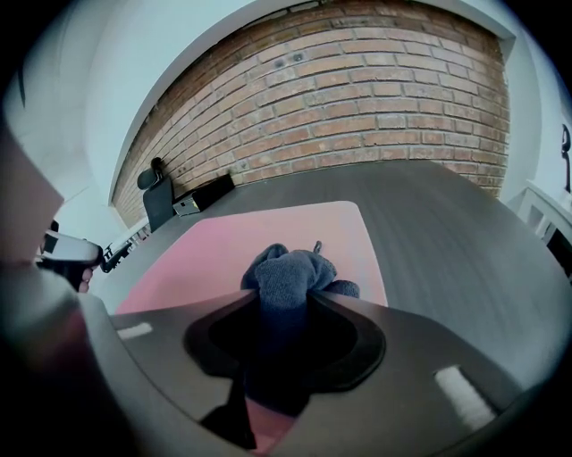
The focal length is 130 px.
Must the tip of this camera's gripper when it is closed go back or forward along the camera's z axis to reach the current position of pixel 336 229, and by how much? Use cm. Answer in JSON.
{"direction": "forward", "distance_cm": 8.2}

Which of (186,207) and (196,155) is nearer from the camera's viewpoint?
(186,207)

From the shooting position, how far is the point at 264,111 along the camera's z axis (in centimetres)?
43.7

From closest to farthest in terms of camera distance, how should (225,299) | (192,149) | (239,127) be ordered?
1. (225,299)
2. (239,127)
3. (192,149)

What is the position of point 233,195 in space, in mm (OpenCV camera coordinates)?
(-215, -120, 544)

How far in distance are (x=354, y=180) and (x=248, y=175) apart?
0.48 metres

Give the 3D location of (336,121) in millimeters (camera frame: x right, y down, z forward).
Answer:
(188, -367, 399)

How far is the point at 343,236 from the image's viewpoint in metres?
0.17

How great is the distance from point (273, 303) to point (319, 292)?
3.4 centimetres

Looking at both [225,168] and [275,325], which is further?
[225,168]

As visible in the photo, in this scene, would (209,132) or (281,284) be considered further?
(209,132)

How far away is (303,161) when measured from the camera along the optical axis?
1.700 ft

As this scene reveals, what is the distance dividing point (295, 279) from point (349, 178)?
35.0 cm

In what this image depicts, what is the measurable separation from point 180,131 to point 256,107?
1.638ft

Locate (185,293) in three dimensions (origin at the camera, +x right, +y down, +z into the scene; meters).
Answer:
(-0.145, 0.103, 0.157)

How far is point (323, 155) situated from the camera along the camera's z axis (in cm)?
48.5

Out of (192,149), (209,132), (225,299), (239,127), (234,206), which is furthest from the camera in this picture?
(192,149)

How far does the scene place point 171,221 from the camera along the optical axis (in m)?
0.54

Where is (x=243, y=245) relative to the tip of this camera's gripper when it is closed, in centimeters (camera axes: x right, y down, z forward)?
(-6.3, -1.5, 11.5)

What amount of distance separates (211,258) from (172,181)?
978mm

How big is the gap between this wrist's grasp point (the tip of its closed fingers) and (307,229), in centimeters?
11.9

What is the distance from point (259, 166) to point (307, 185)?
0.993 feet

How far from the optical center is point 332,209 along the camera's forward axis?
0.785 ft

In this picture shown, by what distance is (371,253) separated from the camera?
13.7 cm

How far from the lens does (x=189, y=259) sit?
0.755 feet

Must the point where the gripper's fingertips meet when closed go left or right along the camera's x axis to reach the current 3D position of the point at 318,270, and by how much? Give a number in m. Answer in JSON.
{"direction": "right", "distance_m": 0.035}

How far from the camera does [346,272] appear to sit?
12.8 cm
